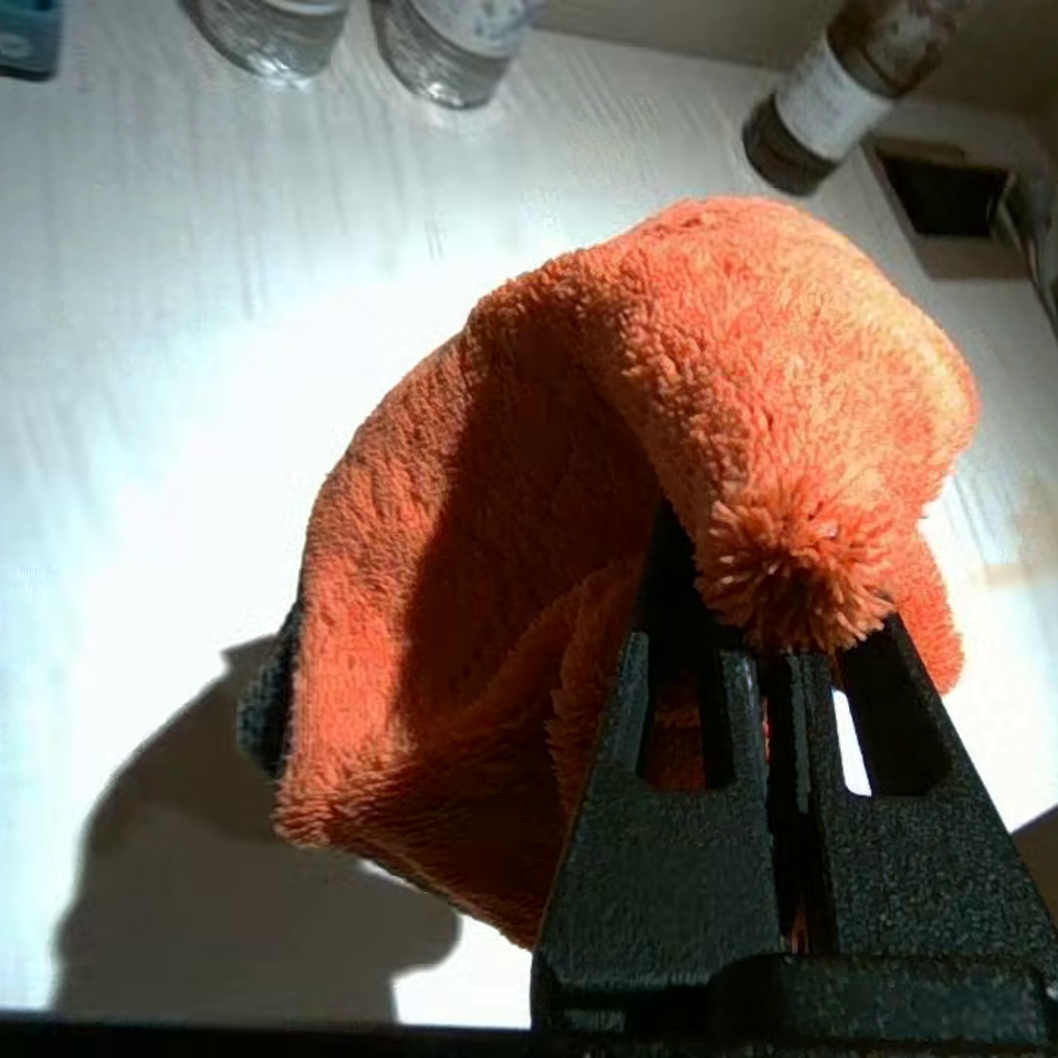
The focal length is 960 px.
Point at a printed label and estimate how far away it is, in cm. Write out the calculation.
Position in the image: (832, 108)
Endpoints: (792, 71), (861, 136)
Span in the image = sqrt((861 - 792)^2 + (136 - 71)^2) = 95 px
Real span ≈ 5.7 cm
Distance = focal length * real span / span in the image = 960 * 5.7 / 95 = 57.6 cm
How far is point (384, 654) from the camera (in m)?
0.137
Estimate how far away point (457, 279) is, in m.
0.462
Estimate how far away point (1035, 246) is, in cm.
75.2
